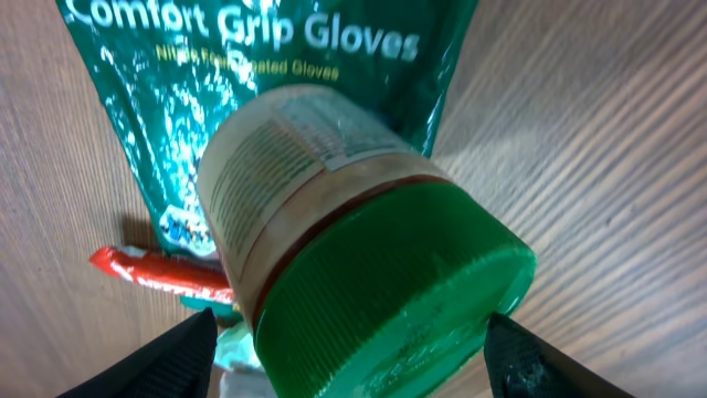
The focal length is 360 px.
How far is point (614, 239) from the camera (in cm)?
16.5
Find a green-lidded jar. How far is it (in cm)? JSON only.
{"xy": [373, 264], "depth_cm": 7.0}
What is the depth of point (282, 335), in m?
0.073
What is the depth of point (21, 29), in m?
0.145
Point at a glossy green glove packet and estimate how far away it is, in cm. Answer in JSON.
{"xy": [185, 56], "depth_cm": 12.8}
